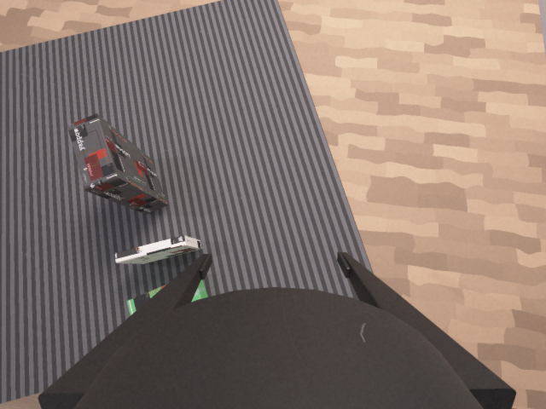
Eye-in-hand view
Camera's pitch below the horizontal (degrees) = 76 deg
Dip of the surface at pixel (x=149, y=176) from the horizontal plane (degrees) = 90 deg
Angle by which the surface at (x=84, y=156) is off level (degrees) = 0 deg
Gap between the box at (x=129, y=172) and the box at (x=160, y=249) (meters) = 0.045 meters
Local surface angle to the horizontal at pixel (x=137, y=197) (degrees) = 90 deg
